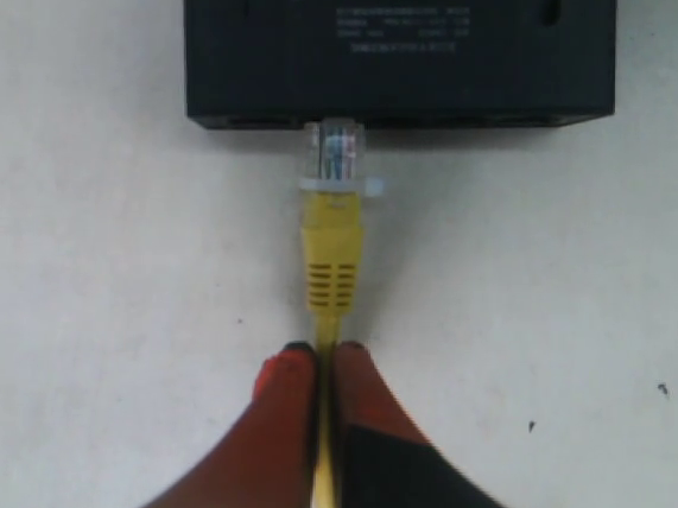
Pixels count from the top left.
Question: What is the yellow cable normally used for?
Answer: connecting devices to a network

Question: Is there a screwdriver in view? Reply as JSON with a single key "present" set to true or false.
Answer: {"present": false}

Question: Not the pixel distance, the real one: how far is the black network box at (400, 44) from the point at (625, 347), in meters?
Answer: 0.087

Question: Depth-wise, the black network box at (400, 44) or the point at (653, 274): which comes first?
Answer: black network box at (400, 44)

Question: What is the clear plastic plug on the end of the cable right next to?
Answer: the edge of the black box

